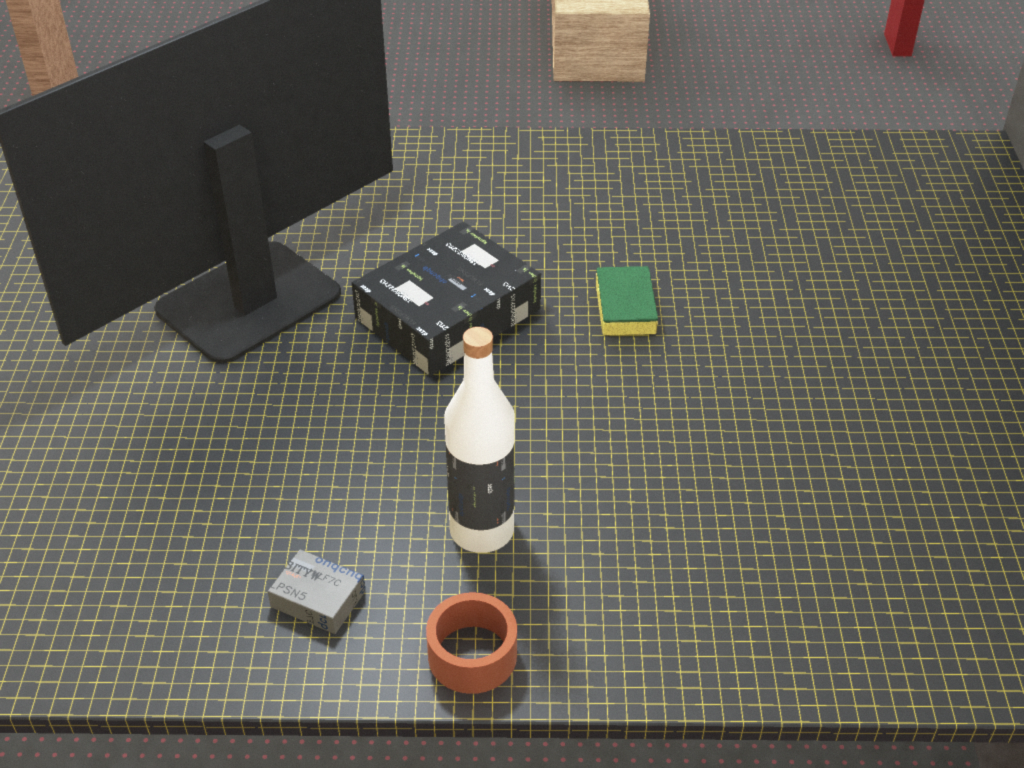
depth reading for the sponge at pixel (626,300)	184 cm
viewer distance to the monitor at pixel (203,170)	170 cm
measured depth of the spot at (863,25)	412 cm
viewer distance to the spot at (772,670)	144 cm
the box at pixel (317,591) range from camera	148 cm
range to the spot at (236,0)	423 cm
